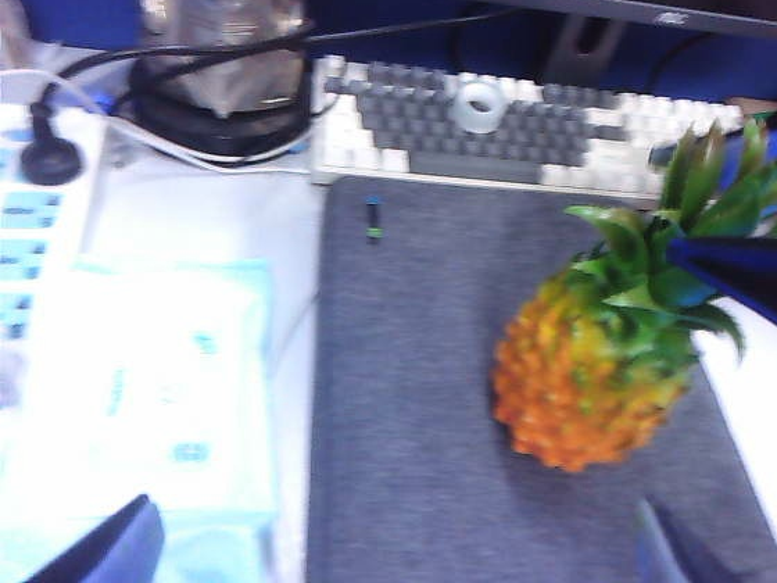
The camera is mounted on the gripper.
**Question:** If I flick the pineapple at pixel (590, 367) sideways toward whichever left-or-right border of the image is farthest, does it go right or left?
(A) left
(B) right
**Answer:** A

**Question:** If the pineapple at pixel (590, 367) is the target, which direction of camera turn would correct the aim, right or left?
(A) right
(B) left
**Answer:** A

